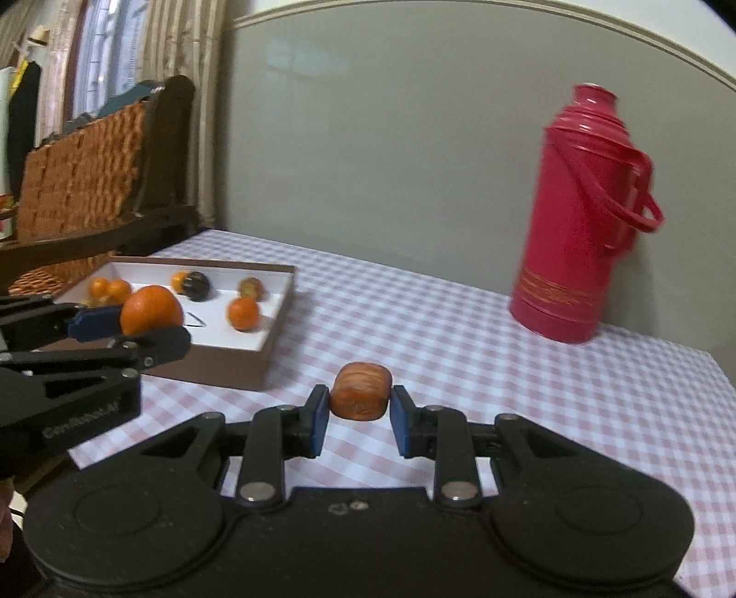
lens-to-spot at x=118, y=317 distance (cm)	16.4
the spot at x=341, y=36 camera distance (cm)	50.6
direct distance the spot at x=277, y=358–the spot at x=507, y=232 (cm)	43.4
